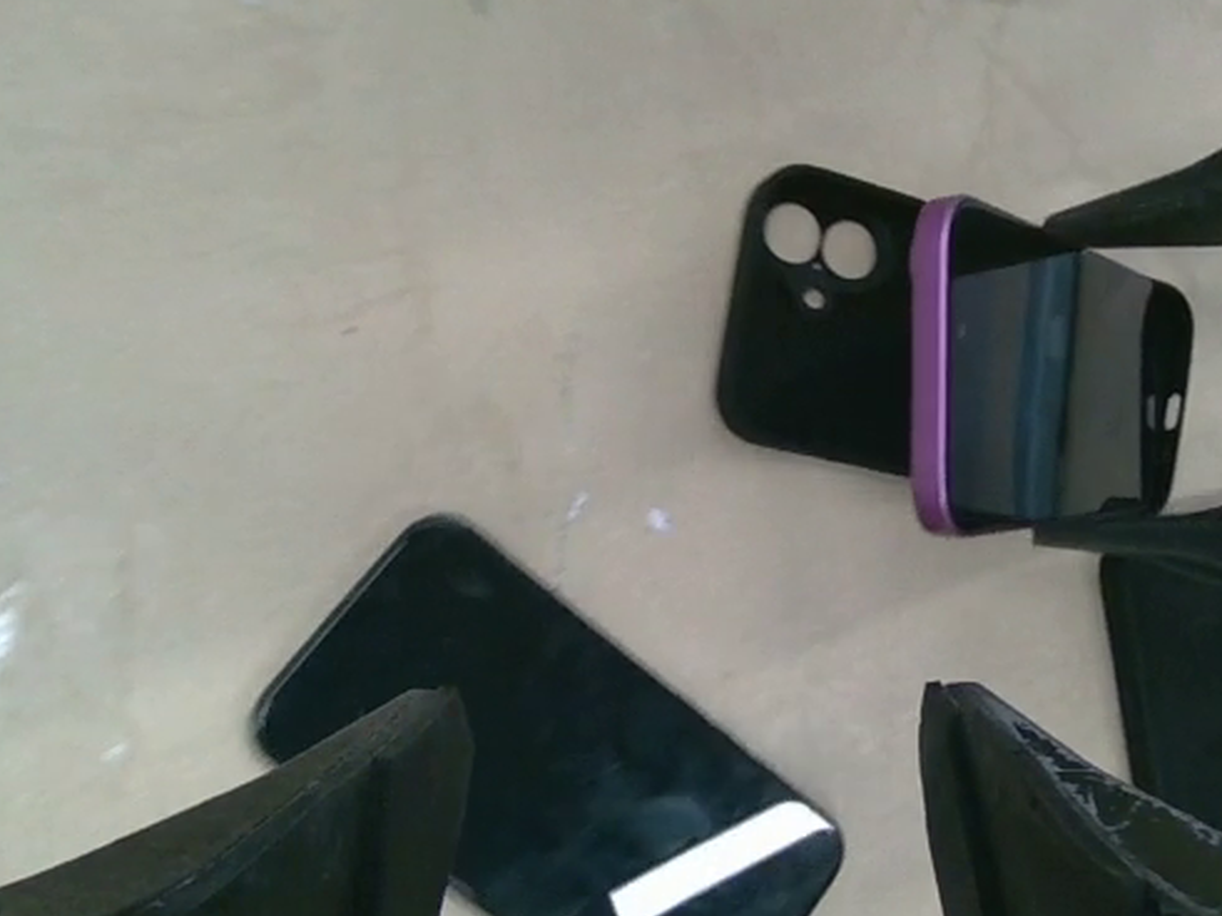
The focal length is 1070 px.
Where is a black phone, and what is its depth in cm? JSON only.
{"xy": [553, 780], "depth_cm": 26.4}
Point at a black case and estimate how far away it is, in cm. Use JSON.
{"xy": [815, 332], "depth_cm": 29.3}
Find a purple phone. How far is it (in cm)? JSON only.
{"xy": [1039, 394], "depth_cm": 23.7}
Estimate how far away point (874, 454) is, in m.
0.30
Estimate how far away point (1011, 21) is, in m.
0.32
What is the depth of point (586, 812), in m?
0.27
